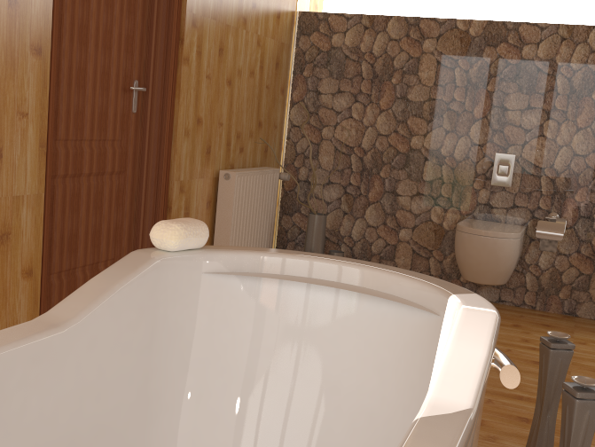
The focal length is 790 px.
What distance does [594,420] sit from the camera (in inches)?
75.5

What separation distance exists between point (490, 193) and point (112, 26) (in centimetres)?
253

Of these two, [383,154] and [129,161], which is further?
[383,154]

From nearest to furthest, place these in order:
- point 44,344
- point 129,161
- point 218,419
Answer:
point 44,344 < point 218,419 < point 129,161

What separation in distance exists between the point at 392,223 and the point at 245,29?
156 centimetres

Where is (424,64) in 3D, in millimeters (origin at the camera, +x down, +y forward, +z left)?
(-990, 4974, -789)

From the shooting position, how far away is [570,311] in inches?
189

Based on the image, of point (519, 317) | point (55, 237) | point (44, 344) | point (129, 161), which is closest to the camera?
point (44, 344)

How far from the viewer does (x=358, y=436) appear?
6.27 feet

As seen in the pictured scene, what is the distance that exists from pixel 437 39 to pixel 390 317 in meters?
3.37

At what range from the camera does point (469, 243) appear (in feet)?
14.8

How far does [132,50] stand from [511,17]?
233 cm

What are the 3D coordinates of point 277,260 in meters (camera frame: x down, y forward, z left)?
(0.10, 2.02, 0.05)

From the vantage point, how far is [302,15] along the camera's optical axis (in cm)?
521

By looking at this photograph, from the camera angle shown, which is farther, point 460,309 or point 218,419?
point 218,419

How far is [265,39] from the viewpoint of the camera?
483 cm

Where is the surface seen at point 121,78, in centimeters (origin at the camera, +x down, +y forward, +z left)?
(-68, 369, 83)

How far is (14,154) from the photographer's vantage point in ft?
9.28

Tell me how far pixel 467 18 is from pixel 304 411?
11.5ft

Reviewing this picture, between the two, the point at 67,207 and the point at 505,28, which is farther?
the point at 505,28

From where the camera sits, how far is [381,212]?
203 inches

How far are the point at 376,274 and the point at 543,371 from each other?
76cm

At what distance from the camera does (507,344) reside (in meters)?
4.03
